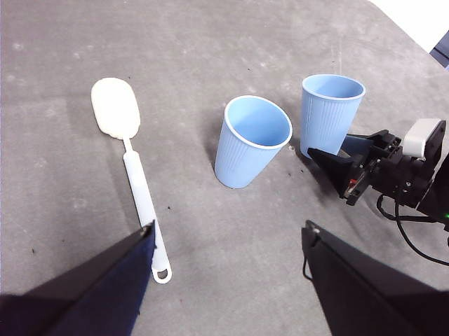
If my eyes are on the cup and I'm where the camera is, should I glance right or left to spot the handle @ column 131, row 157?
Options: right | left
left

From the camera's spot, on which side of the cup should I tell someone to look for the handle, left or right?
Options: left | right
left

